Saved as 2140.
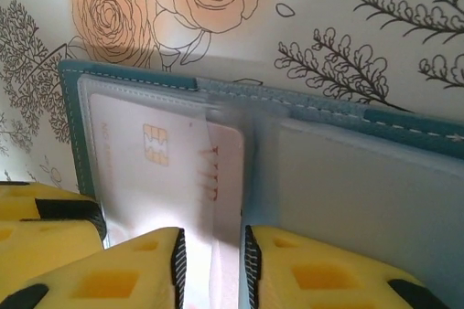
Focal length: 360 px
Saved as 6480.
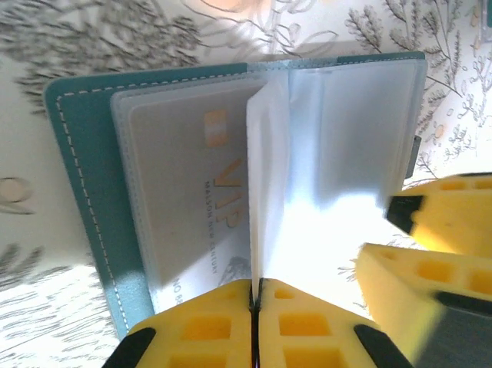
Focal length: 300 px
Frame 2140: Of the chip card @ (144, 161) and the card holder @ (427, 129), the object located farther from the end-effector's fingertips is the card holder.
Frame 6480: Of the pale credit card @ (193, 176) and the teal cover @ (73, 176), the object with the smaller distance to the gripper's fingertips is the pale credit card.
